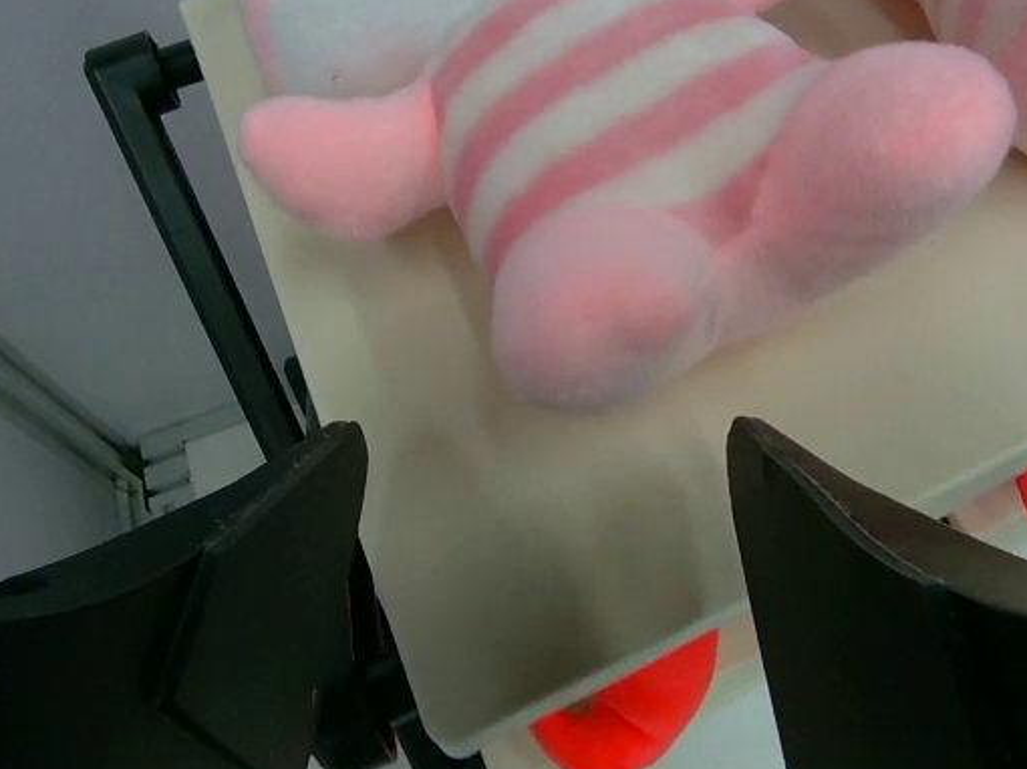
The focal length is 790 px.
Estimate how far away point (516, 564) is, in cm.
15.8
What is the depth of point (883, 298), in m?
0.188
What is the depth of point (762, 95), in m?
0.142
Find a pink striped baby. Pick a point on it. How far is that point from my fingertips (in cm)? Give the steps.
Where the fingertips would meet: at (543, 441), depth ≈ 14.9 cm
Pink striped baby: at (508, 41), depth ≈ 15.3 cm
Forward = object depth − fingertip depth = 15.3 − 14.9 = 0.4 cm
Right of the fingertips ≈ -0.7 cm
Down from the fingertips ≈ -7.7 cm
Total distance = √(forward² + right² + down²) = √(0.4² + (-0.7)² + (-7.7)²) = 7.7 cm
